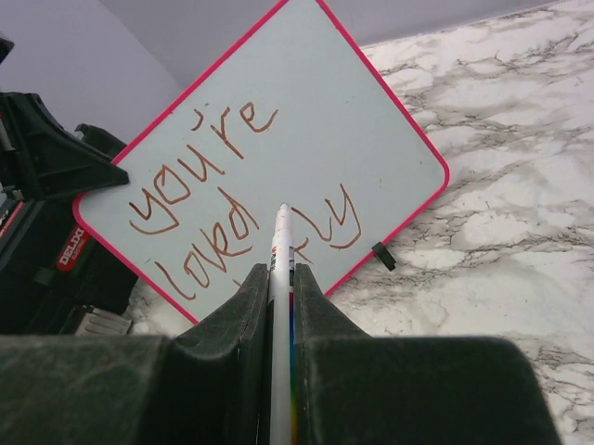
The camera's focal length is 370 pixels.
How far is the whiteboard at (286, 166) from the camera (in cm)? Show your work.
True size ≈ 34.2 cm
Edges: (156, 289), (380, 78)
Size in the image = √((380 − 156)² + (289 − 78)²) = 308 px
Depth = focal length × true size / size in the image = 370 × 34.2 / 308 = 41.1 cm
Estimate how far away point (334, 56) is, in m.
0.374
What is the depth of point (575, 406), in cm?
30.4
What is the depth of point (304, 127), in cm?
38.9
